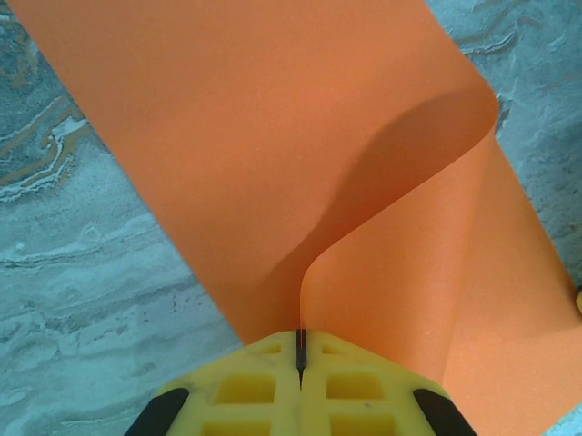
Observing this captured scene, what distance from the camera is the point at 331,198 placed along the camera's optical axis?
99mm

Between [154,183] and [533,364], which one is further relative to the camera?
[533,364]

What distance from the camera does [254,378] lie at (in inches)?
2.75

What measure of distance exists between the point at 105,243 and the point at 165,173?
0.02 m

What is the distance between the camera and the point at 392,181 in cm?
10.2

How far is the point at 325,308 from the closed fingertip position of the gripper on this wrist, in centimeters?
1.3

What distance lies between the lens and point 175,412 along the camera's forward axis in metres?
0.06

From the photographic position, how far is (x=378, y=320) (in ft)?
0.33

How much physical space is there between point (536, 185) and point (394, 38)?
63 mm

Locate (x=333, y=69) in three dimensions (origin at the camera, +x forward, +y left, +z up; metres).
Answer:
(0.098, -0.010, 0.041)

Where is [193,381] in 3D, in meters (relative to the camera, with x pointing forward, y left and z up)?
(0.065, 0.019, -0.030)

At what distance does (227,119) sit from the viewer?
0.09 m

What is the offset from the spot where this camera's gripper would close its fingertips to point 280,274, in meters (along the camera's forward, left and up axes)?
(0.005, 0.005, 0.020)

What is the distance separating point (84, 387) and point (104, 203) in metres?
0.05

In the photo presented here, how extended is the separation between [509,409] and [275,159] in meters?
0.11

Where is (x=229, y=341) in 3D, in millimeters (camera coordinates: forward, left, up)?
(97, 18, -34)

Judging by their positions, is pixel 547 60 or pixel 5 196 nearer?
pixel 5 196

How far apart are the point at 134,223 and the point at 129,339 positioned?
3.0 cm

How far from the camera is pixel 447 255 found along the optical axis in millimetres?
101

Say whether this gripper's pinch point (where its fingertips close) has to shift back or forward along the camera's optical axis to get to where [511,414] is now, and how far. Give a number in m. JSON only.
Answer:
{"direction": "forward", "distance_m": 0.019}

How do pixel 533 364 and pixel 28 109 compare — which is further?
pixel 533 364

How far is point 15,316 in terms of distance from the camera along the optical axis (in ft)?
0.29

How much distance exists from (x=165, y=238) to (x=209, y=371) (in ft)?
0.13

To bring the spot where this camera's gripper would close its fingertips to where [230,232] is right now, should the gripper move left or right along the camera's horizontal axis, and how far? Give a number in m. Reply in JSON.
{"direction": "left", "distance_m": 0.019}

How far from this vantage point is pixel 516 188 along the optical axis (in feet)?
0.36
